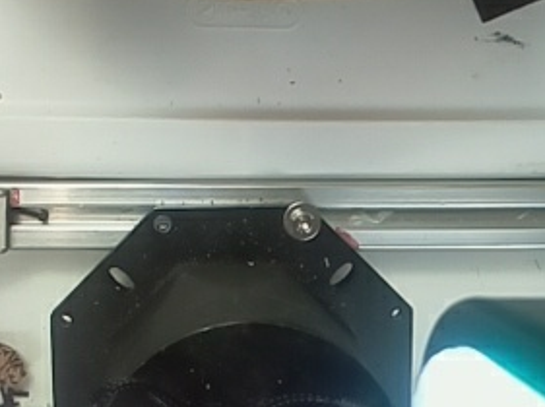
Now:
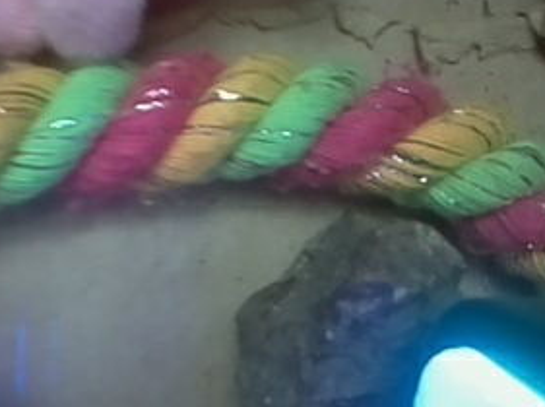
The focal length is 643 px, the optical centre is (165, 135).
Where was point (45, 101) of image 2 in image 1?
out of view
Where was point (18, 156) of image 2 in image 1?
out of view
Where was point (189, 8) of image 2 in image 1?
out of view
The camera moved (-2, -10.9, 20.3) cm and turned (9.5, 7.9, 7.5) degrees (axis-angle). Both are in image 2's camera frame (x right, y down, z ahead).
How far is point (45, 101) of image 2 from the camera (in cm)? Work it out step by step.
Same point in image 1: out of view, so can't triangulate
Estimated depth ≈ 8.1 cm
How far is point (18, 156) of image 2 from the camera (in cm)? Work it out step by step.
Same point in image 1: out of view, so can't triangulate
Estimated depth ≈ 7.9 cm
